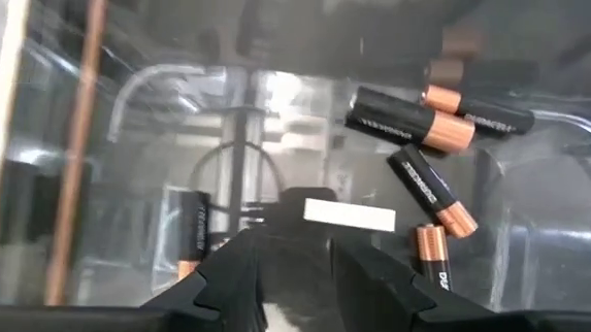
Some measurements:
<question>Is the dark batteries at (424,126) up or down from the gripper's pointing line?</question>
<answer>Up.</answer>
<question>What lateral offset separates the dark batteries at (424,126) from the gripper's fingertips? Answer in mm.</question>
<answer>Right 55 millimeters.</answer>
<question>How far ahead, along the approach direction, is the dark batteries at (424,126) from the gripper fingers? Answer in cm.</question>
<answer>~3.9 centimeters.</answer>
